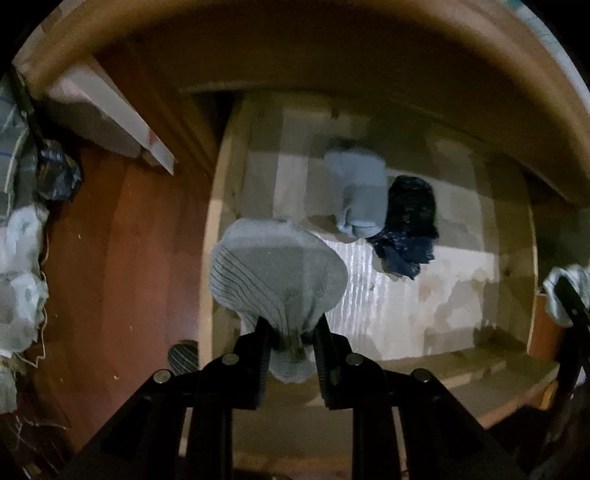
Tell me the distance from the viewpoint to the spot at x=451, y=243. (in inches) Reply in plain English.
Relative to the camera, the spot at x=451, y=243 sits at a depth of 8.9 in.
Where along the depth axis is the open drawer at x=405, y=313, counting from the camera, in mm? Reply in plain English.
In this image, the depth of the open drawer at x=405, y=313 is roughly 217 mm.
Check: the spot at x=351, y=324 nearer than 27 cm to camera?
Yes
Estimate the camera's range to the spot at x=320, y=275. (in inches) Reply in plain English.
In camera coordinates, the spot at x=320, y=275 has a depth of 4.3 in.
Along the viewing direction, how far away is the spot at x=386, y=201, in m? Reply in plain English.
The range from the camera to the spot at x=386, y=201 is 0.185 m.
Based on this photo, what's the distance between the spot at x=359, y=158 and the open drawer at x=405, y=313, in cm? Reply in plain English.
A straight line from the spot at x=359, y=158 to the open drawer at x=405, y=313 would be 16.6 cm long.
